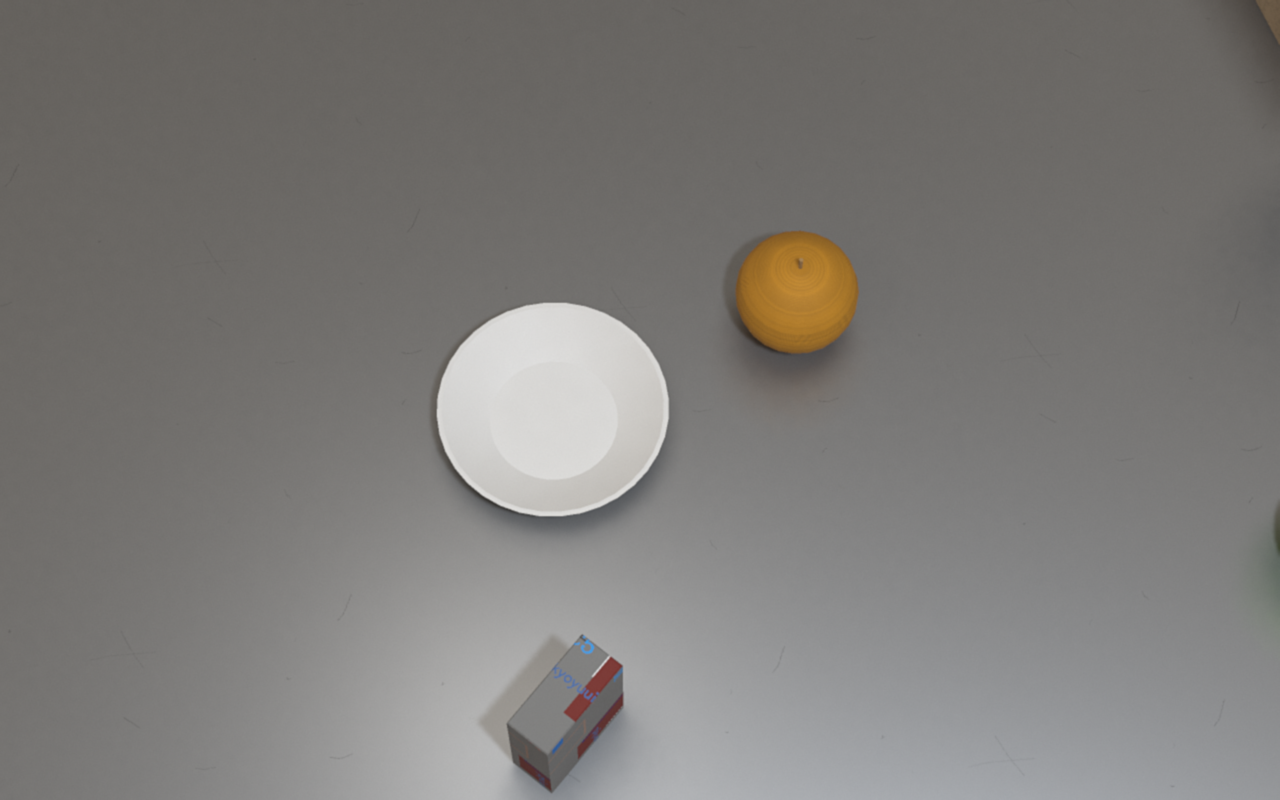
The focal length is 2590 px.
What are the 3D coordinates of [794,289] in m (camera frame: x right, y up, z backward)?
(0.093, 0.067, -1.561)

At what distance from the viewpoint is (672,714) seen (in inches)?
60.16

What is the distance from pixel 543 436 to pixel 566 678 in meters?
0.197

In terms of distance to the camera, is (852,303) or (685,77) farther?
(685,77)

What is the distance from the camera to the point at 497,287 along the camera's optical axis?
163.7 cm

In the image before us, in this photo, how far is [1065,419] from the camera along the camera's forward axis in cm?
160.2

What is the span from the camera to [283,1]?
1.718m

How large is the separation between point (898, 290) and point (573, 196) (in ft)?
0.709

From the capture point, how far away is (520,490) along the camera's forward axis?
1.569 m

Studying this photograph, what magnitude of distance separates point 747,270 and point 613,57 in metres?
0.207

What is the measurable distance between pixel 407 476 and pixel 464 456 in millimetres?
41

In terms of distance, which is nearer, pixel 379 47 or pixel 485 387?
pixel 485 387

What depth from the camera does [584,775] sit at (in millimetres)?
1513

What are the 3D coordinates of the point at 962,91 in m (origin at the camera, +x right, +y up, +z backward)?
(0.210, 0.201, -1.693)

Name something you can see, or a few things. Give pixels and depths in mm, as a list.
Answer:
- box [566,713]: 1440 mm

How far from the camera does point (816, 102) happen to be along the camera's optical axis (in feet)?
5.542

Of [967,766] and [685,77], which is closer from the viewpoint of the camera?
[967,766]

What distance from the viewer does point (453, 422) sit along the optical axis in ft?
5.184
